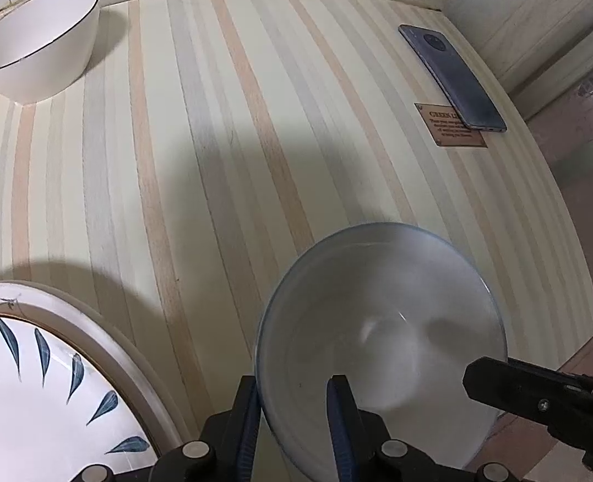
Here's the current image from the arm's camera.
- From where this photo was taken, how far away is the surface at (129, 243)?
- 0.191 metres.
- What's the distance from my viewpoint to the brown plaque @ (449, 126)?
- 0.298 metres.
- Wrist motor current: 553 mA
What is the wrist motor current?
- 553 mA
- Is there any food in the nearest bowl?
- No, it's empty
- Which is farther away in this picture, the blue-grey phone @ (452, 80) or the pale blue-rimmed glazed bowl @ (380, 341)?
- The blue-grey phone.
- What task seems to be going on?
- Picking up a bowl
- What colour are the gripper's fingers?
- Black
- What distance separates the brown plaque @ (449, 126) from the blue-grey phone @ (452, 80)?
- 0.077 metres.
